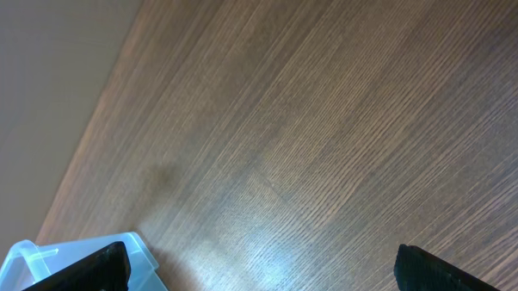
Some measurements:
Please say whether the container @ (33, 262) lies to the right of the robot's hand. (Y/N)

N

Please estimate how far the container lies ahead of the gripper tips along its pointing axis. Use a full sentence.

The approach-axis offset between the TCP and the container is 13.7 centimeters.

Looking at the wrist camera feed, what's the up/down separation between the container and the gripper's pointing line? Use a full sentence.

Relative to where the jaws point in the wrist view, the container is 14.7 centimeters down.

